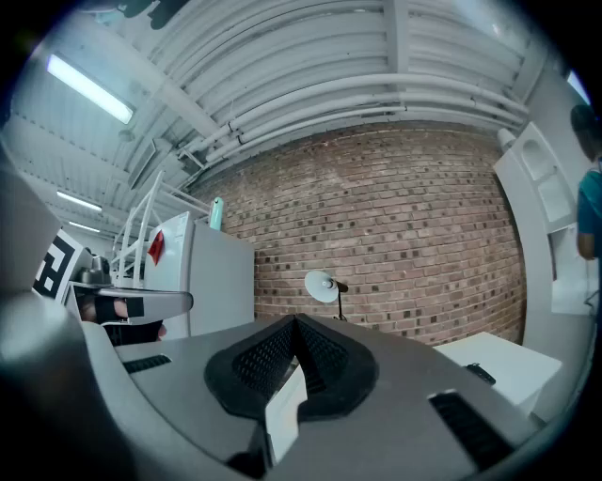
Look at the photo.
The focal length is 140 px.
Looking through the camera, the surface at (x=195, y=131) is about 1087 millimetres away.
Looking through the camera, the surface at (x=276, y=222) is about 1052 millimetres away.
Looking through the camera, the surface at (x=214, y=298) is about 614 millimetres away.
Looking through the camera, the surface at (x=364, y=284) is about 779 millimetres away.
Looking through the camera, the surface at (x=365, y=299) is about 758 millimetres away.
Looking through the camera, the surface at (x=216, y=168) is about 1502 millimetres away.
